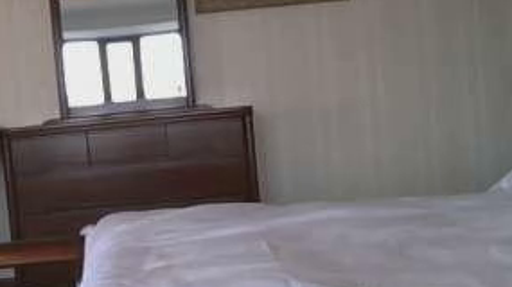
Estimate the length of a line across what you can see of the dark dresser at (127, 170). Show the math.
Actual span: about 111.8 cm
Opposite edges: (7, 184), (253, 156)
Span in pixels = sqrt((253 - 7)^2 + (184 - 156)^2) = 248 px
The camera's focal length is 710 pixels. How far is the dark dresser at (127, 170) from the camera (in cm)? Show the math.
Distance = focal length * actual span / span in pixels = 710 * 111.8 / 248 = 320.1 cm
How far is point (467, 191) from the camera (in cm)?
368.5
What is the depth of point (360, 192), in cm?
367.1
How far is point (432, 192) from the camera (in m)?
3.675
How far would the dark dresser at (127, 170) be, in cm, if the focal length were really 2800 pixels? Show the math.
Distance = focal length * actual span / span in pixels = 2800 * 111.8 / 248 = 1262.3 cm
